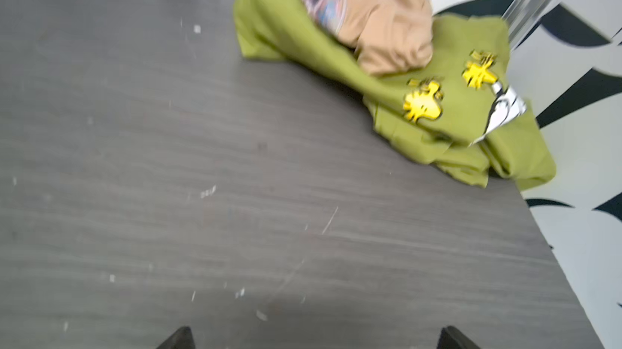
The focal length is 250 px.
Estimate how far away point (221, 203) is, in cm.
18.1
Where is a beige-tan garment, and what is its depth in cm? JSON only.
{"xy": [388, 27], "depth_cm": 21.5}
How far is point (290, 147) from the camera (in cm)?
22.9
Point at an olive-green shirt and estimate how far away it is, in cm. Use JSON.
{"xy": [461, 131], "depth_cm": 22.3}
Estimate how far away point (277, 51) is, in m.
0.280
